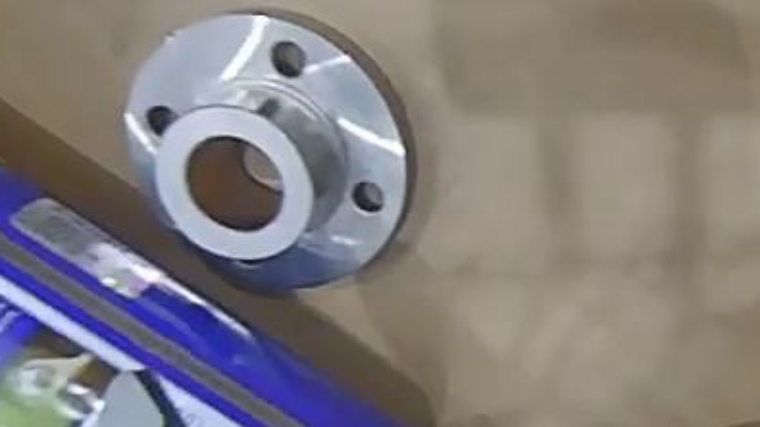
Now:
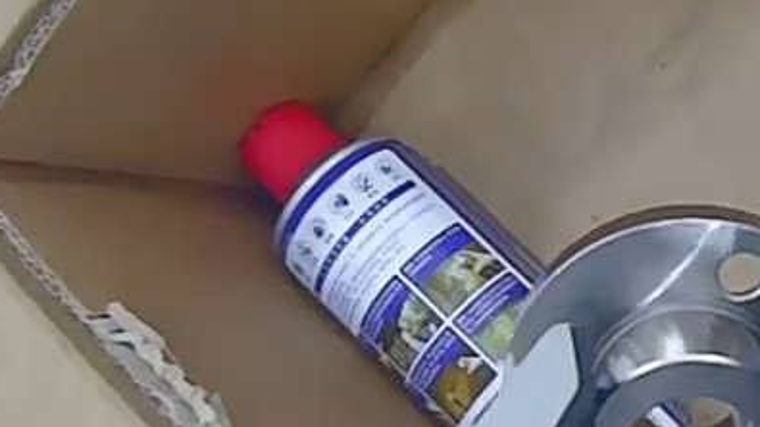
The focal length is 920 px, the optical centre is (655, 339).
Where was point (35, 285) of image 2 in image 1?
out of view
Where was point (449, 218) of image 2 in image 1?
out of view
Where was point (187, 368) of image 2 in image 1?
out of view
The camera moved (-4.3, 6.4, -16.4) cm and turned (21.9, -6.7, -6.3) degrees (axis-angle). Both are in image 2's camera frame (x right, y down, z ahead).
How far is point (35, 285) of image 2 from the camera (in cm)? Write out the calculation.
Same point in image 1: out of view, so can't triangulate
Depth by eye ≈ 23.6 cm
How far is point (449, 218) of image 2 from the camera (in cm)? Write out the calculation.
Same point in image 1: out of view, so can't triangulate
Depth by eye ≈ 32.2 cm
